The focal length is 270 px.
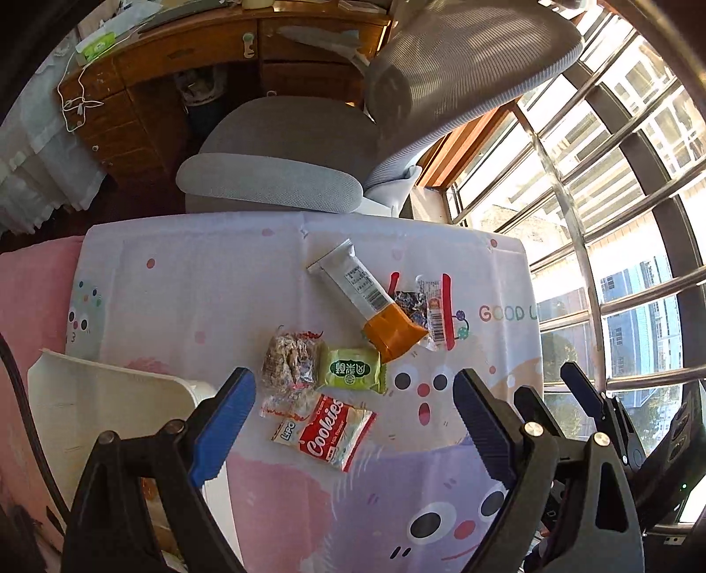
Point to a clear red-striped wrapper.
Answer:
(426, 303)

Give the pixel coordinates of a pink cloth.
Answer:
[31, 308]

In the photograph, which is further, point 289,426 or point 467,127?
point 467,127

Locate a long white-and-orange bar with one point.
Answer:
(366, 300)

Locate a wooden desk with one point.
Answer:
(176, 57)

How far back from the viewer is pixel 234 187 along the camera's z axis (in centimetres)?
27.0

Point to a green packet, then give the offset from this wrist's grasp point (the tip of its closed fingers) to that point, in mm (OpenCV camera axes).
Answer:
[353, 369], offset (2, 32, 119)

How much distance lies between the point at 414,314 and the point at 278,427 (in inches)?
6.98

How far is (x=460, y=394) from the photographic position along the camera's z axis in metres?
0.103

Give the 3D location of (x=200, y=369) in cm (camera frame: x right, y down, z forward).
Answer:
(-15.2, 7.1, 23.8)

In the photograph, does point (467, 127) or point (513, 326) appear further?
point (467, 127)

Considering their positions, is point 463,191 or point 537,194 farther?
point 463,191

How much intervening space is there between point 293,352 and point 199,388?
8.8cm

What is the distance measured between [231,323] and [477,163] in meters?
0.698

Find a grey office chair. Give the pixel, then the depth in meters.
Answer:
(274, 180), 0.282 meters

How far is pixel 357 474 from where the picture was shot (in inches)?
9.36

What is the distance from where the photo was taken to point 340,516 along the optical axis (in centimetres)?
22.1

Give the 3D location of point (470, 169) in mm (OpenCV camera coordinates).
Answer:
(329, -357, 636)

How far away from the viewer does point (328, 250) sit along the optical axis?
11.50 inches

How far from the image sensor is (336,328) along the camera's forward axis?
27.3 cm

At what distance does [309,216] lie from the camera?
0.299 m

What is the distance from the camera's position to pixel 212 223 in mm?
277

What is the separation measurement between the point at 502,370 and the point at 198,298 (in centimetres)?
36.3
